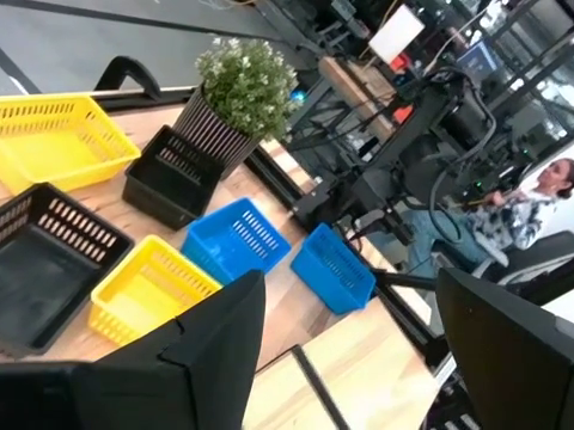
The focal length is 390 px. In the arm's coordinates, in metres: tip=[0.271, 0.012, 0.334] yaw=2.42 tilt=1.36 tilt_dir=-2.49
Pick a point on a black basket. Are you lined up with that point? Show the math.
Black basket: at (17, 270)
Going straight down, the gripper lands: below the picture
Error right in the picture ≈ -0.096 m
Error up in the picture ≈ 0.197 m
Picture right, in the arm's axes = (cos(yaw), sin(yaw)) = (cos(2.42), sin(2.42)) = (-0.751, 0.661)
Picture up, in the arm's axes = (-sin(yaw), cos(yaw)) = (-0.661, -0.751)
Move = error right × picture right + error up × picture up = -0.096 × (-0.751, 0.661) + 0.197 × (-0.661, -0.751) = (-0.058, -0.211) m
Target = tip + move = (0.271, 0.012) + (-0.058, -0.211) = (0.213, -0.199) m
Distance to move = √((-0.058)² + (-0.211)²) = 0.219 m
Lined up (within 0.02 m)? 0.219 ≥ 0.02, so no
